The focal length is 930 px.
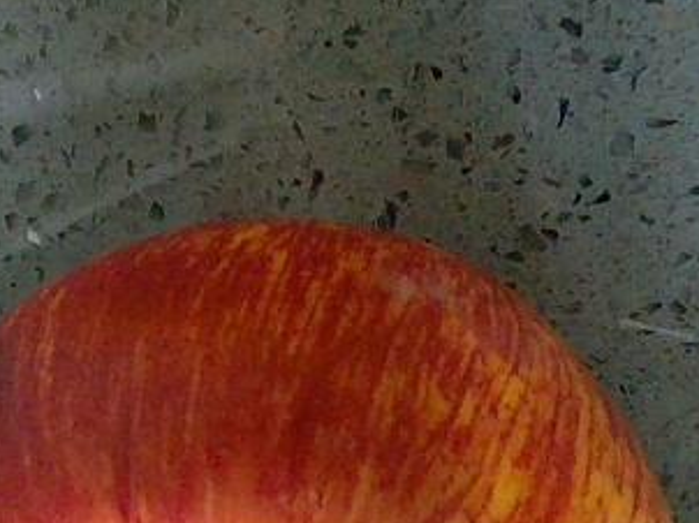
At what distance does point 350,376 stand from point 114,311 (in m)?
0.02

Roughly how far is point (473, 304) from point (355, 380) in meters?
0.01

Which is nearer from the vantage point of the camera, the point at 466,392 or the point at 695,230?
the point at 466,392

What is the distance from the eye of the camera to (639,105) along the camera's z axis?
0.359 ft

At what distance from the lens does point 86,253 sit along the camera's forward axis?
0.412 feet

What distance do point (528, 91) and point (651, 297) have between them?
28mm

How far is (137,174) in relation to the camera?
0.12 metres

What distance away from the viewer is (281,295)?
0.229 feet

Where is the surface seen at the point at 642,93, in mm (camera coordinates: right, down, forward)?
(31, -18, 109)

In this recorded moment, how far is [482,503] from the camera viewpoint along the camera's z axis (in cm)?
6.3

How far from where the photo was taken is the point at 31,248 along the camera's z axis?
12.8cm

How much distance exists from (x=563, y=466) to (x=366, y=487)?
0.58 inches

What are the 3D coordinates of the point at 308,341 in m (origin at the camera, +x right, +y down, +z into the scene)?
(-0.003, 0.006, 0.067)

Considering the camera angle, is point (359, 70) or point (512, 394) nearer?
point (512, 394)

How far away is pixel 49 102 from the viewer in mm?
122

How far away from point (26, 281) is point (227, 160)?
3.6cm

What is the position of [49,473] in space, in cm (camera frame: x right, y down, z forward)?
(-2.1, 1.5, 6.3)

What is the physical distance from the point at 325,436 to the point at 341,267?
1.5cm

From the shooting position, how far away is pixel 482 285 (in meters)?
0.08

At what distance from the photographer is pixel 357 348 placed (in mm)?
67

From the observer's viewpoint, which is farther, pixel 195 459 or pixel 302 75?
pixel 302 75
